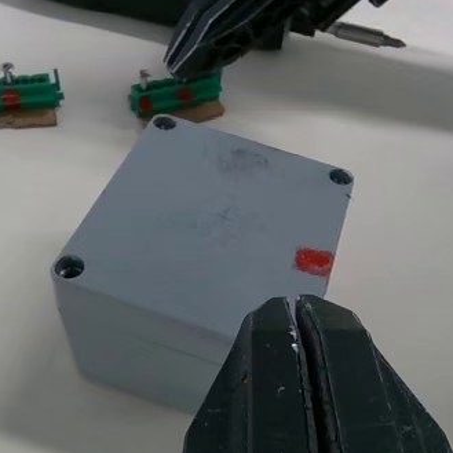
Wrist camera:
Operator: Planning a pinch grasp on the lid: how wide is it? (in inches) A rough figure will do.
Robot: It measures about 3 inches.
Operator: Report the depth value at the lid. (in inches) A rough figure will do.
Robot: I'd say 6 inches.
